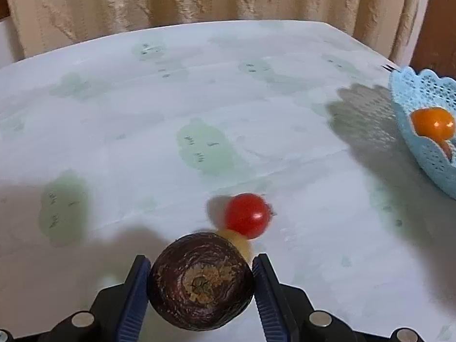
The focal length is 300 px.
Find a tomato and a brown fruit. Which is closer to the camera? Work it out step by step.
Tomato: at (248, 214), depth ≈ 17.5 cm
Brown fruit: at (200, 282), depth ≈ 10.6 cm
Comparison: 10.6 < 17.5
Closer to the camera: brown fruit
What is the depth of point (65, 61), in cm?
34.7
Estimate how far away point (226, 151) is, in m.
0.242
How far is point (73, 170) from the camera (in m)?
0.229
